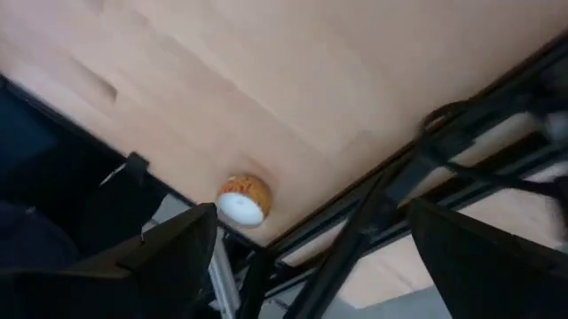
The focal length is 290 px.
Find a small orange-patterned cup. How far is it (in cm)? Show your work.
Pixel: (245, 195)
Opposite edges: (224, 185), (267, 214)
Size in pixels = √((267 - 224)² + (214 - 185)²) = 52 px
Real size ≈ 5.7 cm
Depth = focal length · real size / size in pixels = 290 · 5.7 / 52 = 31.8 cm
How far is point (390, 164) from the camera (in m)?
0.261
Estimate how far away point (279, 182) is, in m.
0.320
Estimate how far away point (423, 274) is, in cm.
32.9
